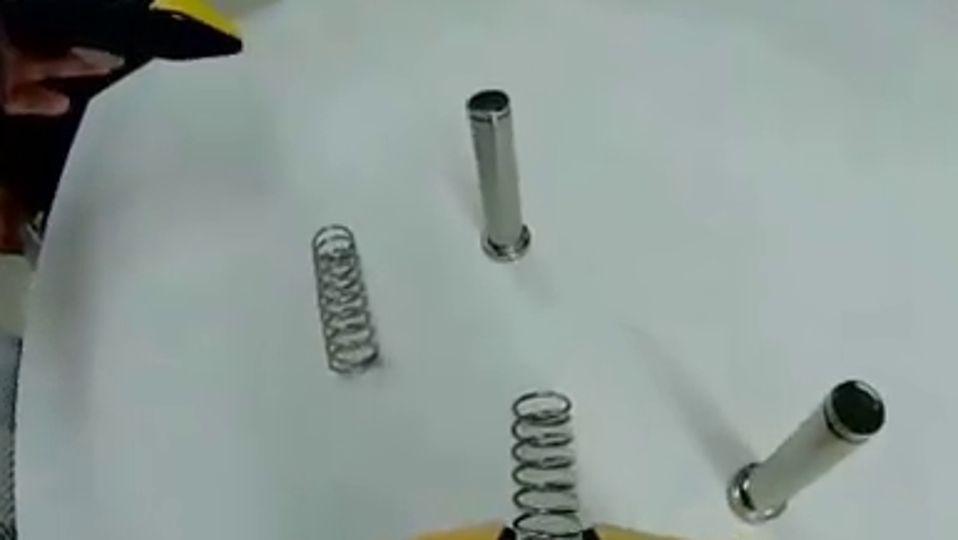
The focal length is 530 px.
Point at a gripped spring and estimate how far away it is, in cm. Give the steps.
Location: (546, 469)
Edges: (513, 493), (578, 493)
Size in pixels = 578 - 513 = 65 px
Real size ≈ 1.7 cm
Distance from the camera = focal length · real size / size in pixels = 530 · 1.7 / 65 = 13.9 cm
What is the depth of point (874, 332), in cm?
15.9
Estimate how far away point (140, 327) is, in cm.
17.3
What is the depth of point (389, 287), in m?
0.178
